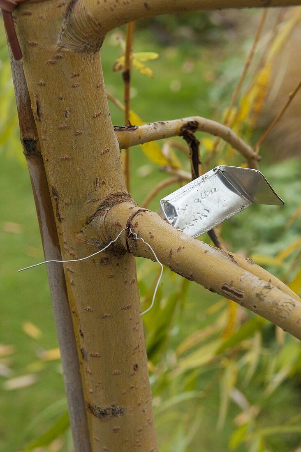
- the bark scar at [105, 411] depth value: 20.6 in
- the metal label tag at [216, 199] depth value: 19.3 in
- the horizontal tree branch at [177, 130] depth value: 20.8 in
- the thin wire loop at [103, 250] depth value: 18.5 in
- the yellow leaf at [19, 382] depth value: 53.8 in
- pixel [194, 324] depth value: 62.0 in
